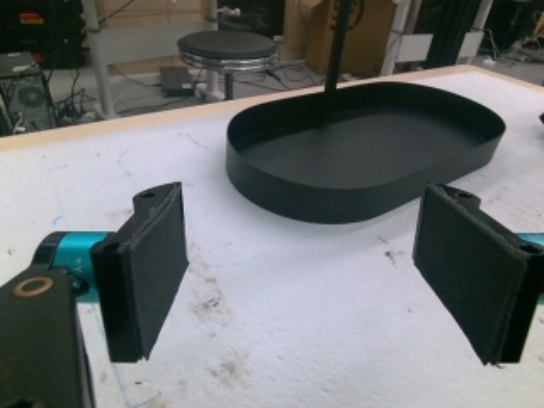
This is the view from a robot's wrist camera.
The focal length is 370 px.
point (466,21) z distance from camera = 137 cm.
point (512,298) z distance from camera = 7 cm.
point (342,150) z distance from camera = 36 cm.
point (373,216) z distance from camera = 27 cm.
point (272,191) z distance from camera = 26 cm.
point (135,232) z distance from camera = 8 cm.
